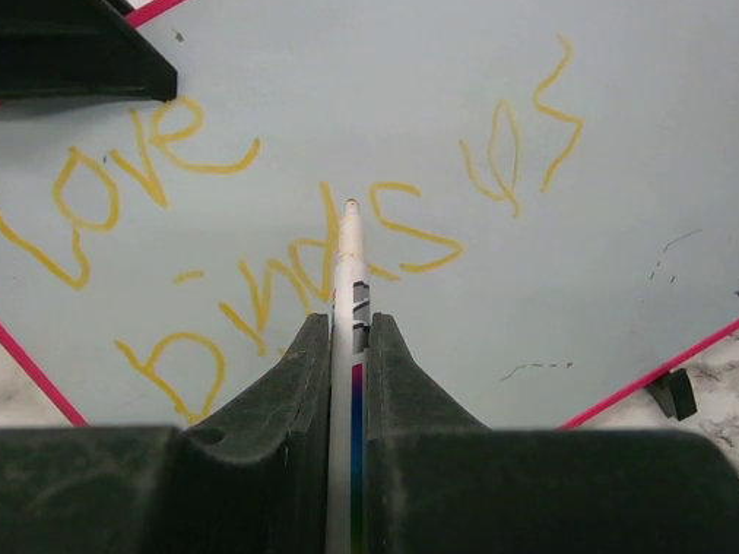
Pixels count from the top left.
Seen from the camera, the spot at (700, 303) lies at a depth of 326 millimeters.
The spot at (222, 525) lies at roughly 50 millimeters from the camera.
Relative to the camera, the spot at (421, 31) sits at a depth of 254 millimeters.
